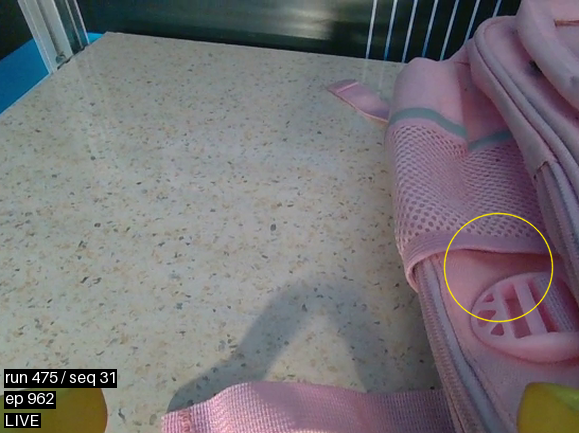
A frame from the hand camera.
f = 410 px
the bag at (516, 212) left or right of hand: right
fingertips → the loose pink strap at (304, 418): 7 centimetres
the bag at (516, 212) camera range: 17 centimetres
